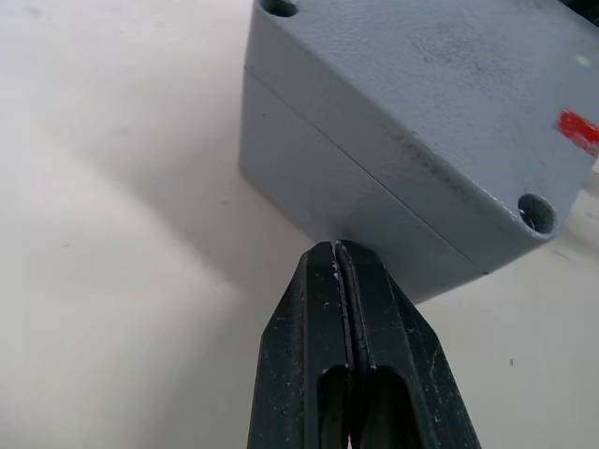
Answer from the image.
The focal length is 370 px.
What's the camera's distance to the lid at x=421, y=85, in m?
Roughly 0.072 meters.

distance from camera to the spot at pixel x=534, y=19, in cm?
Its depth is about 9.0 centimeters.

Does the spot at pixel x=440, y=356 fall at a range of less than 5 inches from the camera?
yes

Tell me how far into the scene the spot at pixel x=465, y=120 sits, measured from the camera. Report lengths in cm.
The depth is 7.1 centimeters.

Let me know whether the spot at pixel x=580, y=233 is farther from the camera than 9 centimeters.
yes

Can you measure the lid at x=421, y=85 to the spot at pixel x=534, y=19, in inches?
That's roughly 1.8 inches.

